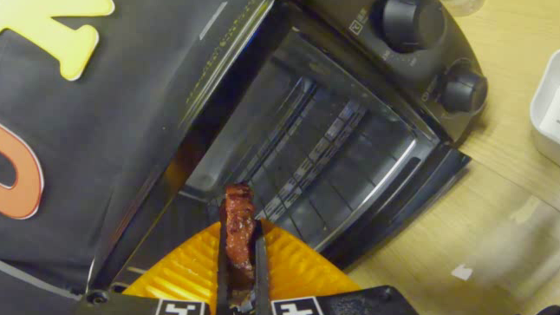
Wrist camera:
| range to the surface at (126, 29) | 15.2 inches. |
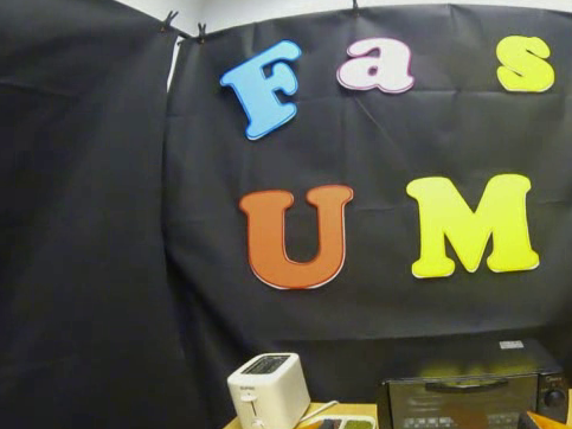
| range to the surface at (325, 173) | 38.8 inches. |
